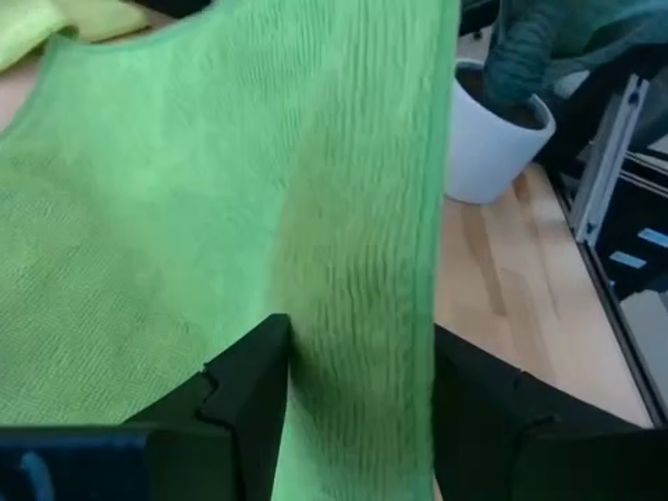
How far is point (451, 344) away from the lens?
0.09m

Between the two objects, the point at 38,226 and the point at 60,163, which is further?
the point at 60,163

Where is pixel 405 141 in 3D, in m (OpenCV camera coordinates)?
(0.014, -0.022, 0.090)

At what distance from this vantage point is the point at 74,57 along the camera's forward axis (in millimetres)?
267

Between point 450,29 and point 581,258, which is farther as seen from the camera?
point 581,258

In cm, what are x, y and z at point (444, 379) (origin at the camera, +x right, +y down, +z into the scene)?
(2.0, 2.3, 8.2)

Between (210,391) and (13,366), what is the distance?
0.487 feet

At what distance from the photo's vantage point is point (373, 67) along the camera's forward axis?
3.70 inches

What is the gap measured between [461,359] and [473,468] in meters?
0.02

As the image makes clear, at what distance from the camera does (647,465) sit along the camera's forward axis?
0.04m

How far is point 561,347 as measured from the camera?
0.30 m

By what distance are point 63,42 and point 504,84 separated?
0.31m

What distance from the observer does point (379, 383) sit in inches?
3.60

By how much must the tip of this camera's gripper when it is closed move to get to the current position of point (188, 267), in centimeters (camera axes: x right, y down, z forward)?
(-7.6, -1.1, 11.1)

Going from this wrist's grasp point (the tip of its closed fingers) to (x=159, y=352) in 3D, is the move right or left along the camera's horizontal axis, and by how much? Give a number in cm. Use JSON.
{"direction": "left", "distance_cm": 8.0}

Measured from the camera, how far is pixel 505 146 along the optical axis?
334mm

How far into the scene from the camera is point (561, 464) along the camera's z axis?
52mm

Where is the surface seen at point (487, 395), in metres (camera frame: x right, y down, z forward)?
(0.023, 0.022, 0.068)

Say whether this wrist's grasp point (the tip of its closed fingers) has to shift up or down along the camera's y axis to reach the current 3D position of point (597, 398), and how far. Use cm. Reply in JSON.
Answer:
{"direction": "down", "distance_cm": 7.2}

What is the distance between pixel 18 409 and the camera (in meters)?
0.16

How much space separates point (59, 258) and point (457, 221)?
267mm

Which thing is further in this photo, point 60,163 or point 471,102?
point 471,102

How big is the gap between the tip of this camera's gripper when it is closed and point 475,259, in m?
0.24

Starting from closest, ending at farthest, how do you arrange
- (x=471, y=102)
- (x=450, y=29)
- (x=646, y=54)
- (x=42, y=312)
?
(x=450, y=29), (x=42, y=312), (x=471, y=102), (x=646, y=54)

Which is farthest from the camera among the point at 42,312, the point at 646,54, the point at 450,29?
the point at 646,54

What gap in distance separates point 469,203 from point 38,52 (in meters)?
0.33
